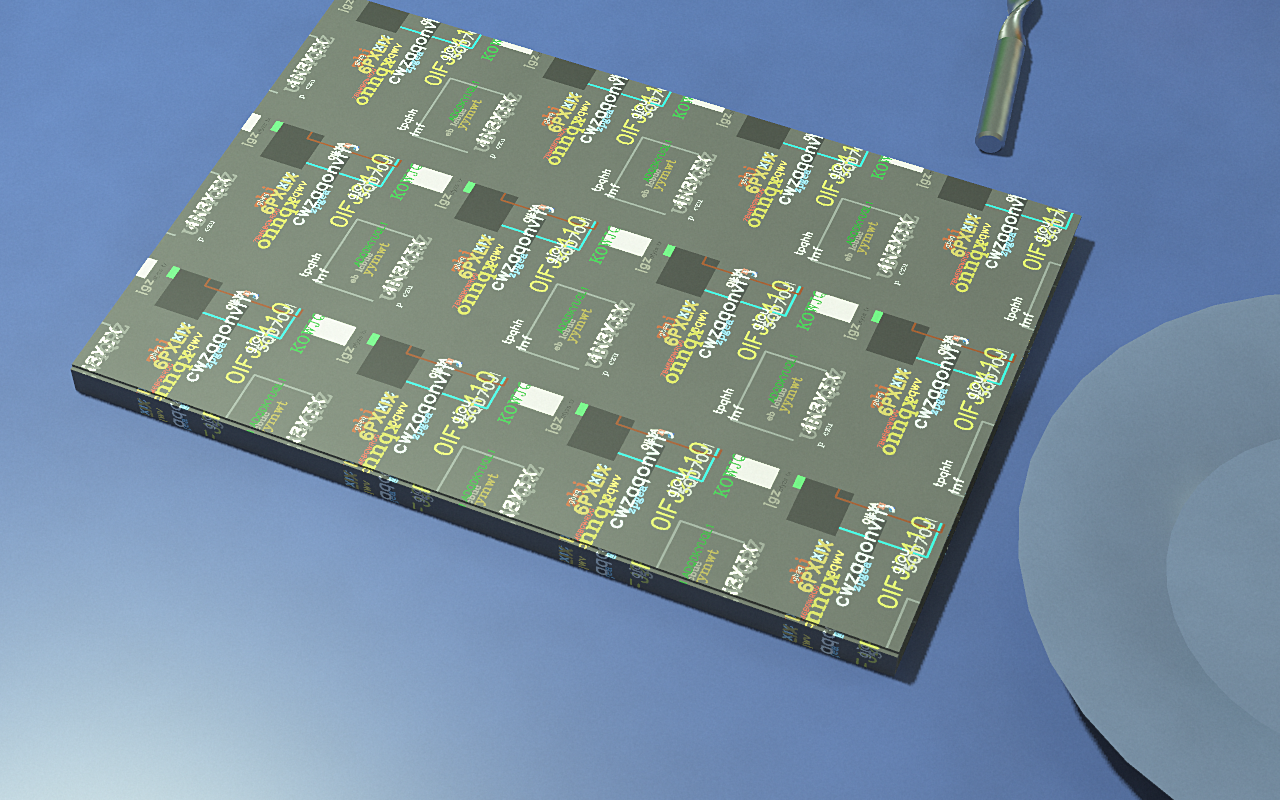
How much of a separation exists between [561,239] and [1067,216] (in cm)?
14.2

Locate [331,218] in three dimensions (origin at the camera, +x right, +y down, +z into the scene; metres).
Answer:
(-0.086, -0.051, 0.714)

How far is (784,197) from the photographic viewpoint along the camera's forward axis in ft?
2.367

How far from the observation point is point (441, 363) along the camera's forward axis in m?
0.682

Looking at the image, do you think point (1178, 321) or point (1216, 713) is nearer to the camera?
point (1216, 713)

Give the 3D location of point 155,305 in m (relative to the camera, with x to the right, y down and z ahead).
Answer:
(-0.131, -0.026, 0.693)

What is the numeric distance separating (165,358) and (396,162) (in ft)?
0.304

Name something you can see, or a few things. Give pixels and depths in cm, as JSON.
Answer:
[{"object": "book", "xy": [597, 324], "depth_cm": 69.1}]

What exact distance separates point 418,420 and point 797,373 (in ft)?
0.332

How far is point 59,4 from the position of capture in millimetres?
781

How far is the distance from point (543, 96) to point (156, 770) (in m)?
0.237

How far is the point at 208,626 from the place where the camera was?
64.1 cm

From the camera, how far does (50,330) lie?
700 millimetres

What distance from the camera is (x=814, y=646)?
2.093 ft

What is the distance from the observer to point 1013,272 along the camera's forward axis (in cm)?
70.5

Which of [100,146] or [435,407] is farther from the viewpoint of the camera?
[100,146]

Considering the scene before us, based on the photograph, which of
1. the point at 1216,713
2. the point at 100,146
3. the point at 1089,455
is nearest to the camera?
the point at 1216,713

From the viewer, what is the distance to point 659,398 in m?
0.675
